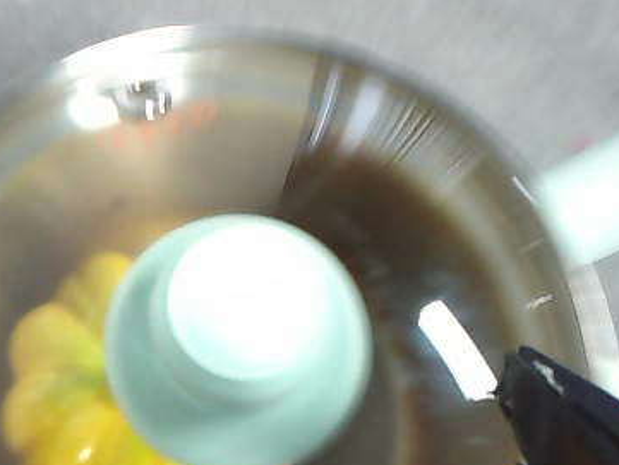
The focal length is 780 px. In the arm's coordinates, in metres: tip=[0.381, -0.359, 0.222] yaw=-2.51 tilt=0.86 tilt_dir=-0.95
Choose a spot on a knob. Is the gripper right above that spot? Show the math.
Knob: pixel (237, 344)
Where the gripper would land: (247, 381)
Offset right in the picture ≈ -0.002 m
Offset up in the picture ≈ 0.005 m
Picture right, in the arm's axes = (cos(yaw), sin(yaw)) = (cos(-2.51), sin(-2.51)) = (-0.807, -0.590)
Picture up, in the arm's axes = (-sin(yaw), cos(yaw)) = (0.590, -0.807)
Move = offset right * picture right + offset up * picture up = -0.002 * (-0.807, -0.590) + 0.005 * (0.590, -0.807) = (0.005, -0.003) m
New position = tip + move = (0.381, -0.359) + (0.005, -0.003) = (0.386, -0.362) m
Distance to move = sqrt(0.005^2 + (-0.003)^2) = 0.006 m
Lined up (within 0.02 m)? 0.006 < 0.02, so yes
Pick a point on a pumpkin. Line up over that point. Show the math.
Pumpkin: pixel (83, 464)
Where the gripper would land: (247, 381)
Offset right in the picture ≈ -0.039 m
Offset up in the picture ≈ 0.000 m
Picture right, in the arm's axes = (cos(yaw), sin(yaw)) = (cos(-2.51), sin(-2.51)) = (-0.807, -0.590)
Picture up, in the arm's axes = (-sin(yaw), cos(yaw)) = (0.590, -0.807)
Move = offset right * picture right + offset up * picture up = -0.039 * (-0.807, -0.590) + 0.000 * (0.590, -0.807) = (0.031, 0.023) m
New position = tip + move = (0.381, -0.359) + (0.031, 0.023) = (0.412, -0.336) m
Distance to move = sqrt(0.031^2 + 0.023^2) = 0.039 m
Lined up before moving (within 0.02 m)? 0.039 >= 0.02, so no
